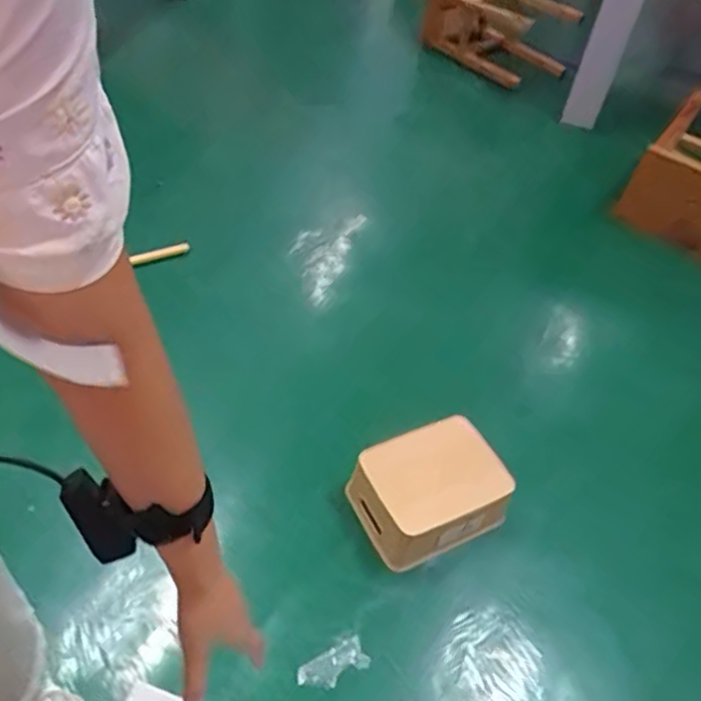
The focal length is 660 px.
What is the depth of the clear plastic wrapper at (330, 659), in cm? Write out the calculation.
Edges: (298, 685), (362, 647)
Real size ≈ 11.1 cm
Size in pixels = √((362 - 298)² + (685 - 647)²) = 74 px
Distance = focal length × real size / size in pixels = 660 × 11.1 / 74 = 99.0 cm
